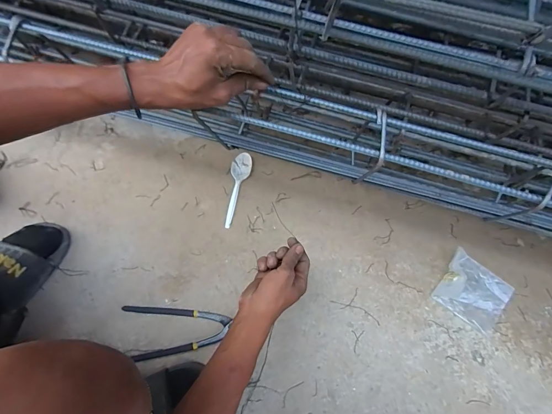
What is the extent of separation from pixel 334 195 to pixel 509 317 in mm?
373

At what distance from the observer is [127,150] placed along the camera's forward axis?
674 mm

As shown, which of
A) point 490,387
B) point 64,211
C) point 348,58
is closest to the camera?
point 348,58

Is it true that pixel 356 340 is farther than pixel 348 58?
Yes

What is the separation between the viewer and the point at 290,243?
0.503 metres

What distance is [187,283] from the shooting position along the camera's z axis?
580mm

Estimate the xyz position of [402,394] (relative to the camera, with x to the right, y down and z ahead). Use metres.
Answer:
(0.203, 0.301, 0.525)

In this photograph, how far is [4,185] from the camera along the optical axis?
0.636m

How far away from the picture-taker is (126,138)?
68.3 centimetres

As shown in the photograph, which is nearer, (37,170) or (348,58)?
(348,58)

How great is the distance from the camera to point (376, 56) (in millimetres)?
392

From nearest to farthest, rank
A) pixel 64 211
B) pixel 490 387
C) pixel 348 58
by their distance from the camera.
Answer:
pixel 348 58, pixel 490 387, pixel 64 211

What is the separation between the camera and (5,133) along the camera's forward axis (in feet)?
1.017

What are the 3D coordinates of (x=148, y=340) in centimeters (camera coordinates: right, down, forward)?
(-21.3, 22.3, 54.3)

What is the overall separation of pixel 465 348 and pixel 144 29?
744mm

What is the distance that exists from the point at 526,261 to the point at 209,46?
2.182 ft

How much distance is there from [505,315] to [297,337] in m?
0.367

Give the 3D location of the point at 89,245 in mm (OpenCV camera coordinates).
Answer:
(-341, 70, 598)

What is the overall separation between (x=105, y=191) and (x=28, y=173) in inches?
6.29

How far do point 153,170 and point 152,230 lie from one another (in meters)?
0.129

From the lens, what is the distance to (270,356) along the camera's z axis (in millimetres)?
537

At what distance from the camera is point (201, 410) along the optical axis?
0.367 metres
